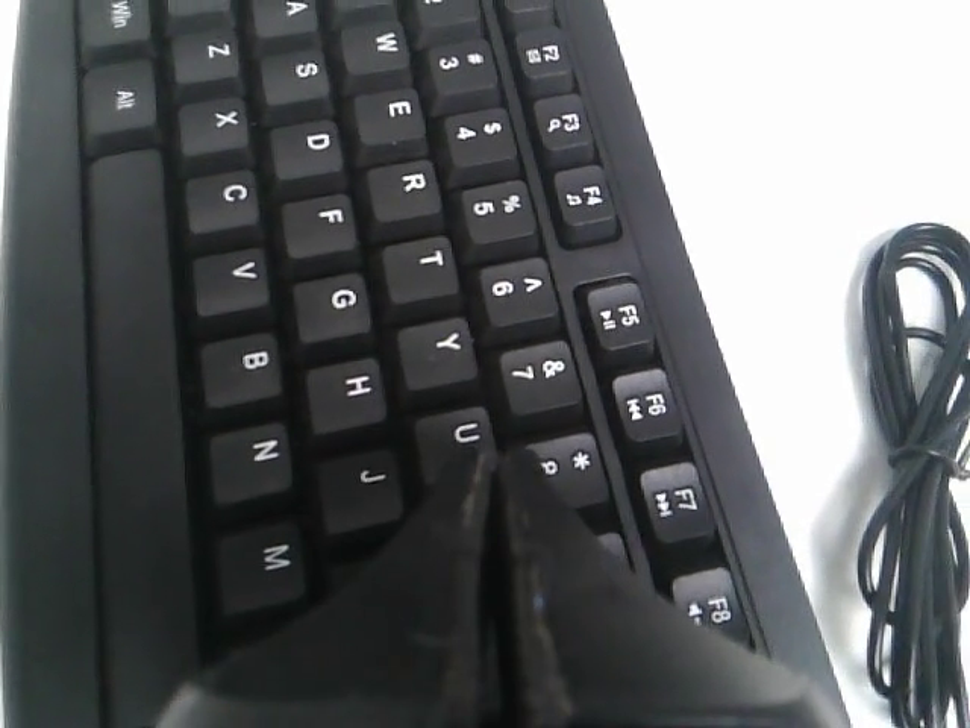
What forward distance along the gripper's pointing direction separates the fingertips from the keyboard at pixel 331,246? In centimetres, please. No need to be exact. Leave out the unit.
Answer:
5
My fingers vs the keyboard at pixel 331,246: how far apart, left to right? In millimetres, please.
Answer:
left 33
